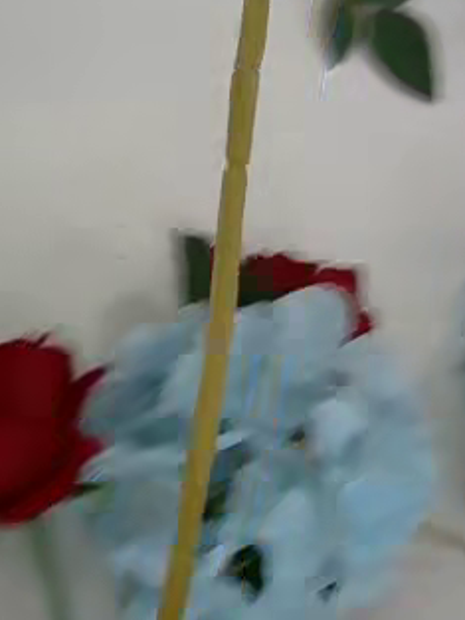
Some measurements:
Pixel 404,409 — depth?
0.328m

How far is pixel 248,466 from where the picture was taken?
0.307m

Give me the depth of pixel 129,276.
0.401m

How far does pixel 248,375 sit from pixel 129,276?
0.112m

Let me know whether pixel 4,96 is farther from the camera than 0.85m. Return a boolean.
False

